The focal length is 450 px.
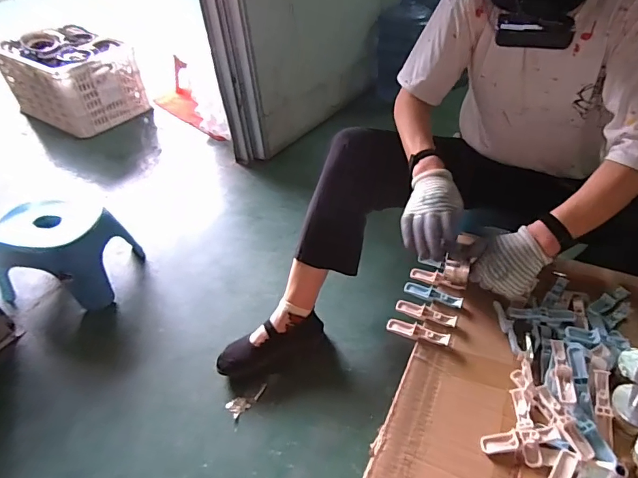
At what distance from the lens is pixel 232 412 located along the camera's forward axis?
97.0 cm

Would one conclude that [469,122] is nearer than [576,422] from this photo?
No

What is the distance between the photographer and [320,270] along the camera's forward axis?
1.025 metres

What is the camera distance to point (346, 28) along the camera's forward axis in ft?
5.378

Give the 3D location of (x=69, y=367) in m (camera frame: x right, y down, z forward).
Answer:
(-0.525, 0.270, 1.037)

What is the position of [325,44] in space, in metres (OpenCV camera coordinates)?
(0.028, -0.693, 1.552)

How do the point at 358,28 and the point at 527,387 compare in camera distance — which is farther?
the point at 358,28

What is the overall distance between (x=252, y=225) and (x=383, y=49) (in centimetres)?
100.2

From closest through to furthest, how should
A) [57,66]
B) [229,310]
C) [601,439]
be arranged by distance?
[601,439] < [229,310] < [57,66]

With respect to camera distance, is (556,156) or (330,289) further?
(330,289)

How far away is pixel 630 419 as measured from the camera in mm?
538

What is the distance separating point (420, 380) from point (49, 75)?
57.52 inches

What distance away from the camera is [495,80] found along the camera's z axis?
0.817 meters

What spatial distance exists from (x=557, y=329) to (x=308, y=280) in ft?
1.731

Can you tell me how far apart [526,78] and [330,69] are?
98.3 centimetres

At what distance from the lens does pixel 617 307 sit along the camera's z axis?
2.233ft

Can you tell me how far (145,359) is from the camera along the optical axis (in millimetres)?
1079

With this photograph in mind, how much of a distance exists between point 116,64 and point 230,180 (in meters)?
0.581

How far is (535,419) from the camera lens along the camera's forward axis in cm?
59.1

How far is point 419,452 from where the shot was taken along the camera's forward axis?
57.2cm

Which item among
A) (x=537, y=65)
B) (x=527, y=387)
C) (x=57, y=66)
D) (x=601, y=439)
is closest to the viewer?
(x=601, y=439)

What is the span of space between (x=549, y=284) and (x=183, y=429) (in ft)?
2.540

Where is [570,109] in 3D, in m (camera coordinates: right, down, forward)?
(0.472, -0.243, 0.773)
